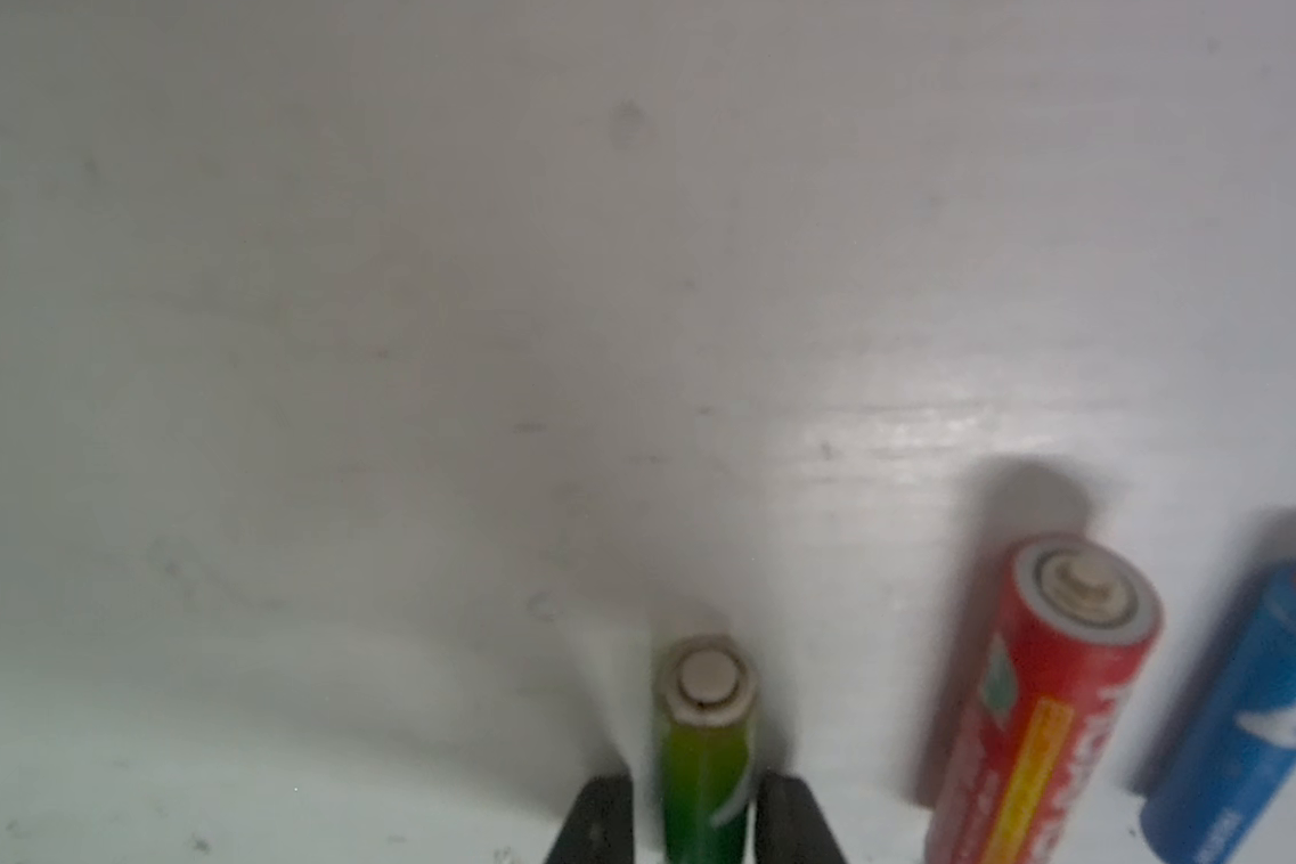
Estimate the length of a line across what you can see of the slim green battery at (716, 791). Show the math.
Actual size ≈ 1.0 cm
Opposite edges: (657, 791), (751, 791)
Size in the image = 751 - 657 = 94 px
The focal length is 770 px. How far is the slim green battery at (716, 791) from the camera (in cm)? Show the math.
Depth = focal length * actual size / size in the image = 770 * 1.0 / 94 = 8.2 cm
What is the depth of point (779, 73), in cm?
5.3
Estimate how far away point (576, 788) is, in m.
0.093
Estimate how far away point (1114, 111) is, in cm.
5.6
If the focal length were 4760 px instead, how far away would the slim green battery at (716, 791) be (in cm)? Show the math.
Depth = focal length * actual size / size in the image = 4760 * 1.0 / 94 = 50.6 cm
